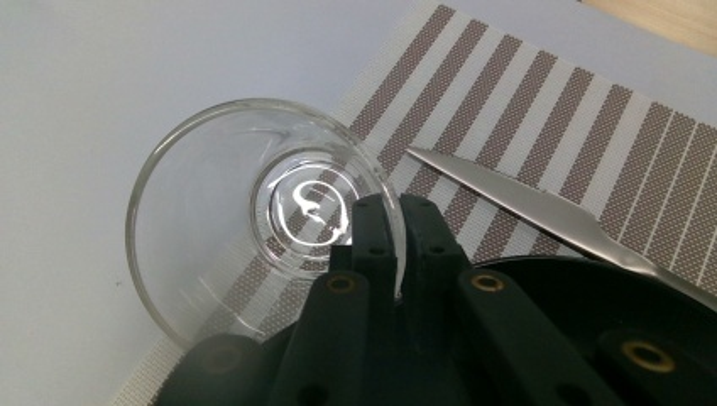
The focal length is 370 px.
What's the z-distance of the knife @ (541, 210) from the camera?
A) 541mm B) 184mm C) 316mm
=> B
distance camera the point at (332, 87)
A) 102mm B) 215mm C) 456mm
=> B
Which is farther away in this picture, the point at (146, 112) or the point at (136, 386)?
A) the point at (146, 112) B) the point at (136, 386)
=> A
